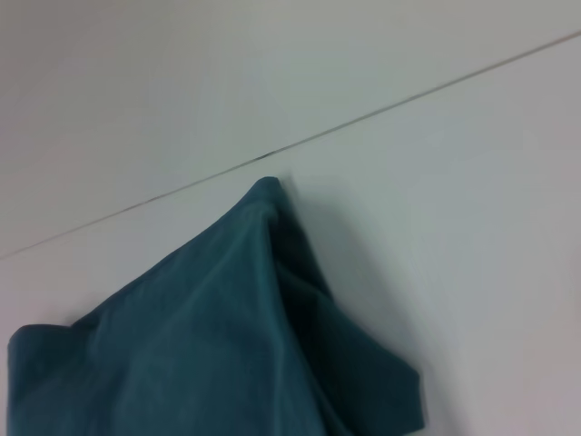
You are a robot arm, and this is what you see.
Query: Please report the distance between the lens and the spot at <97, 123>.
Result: About 54.2 centimetres.
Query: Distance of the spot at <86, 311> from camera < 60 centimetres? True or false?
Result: true
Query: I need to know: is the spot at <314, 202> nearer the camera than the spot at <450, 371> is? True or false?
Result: false
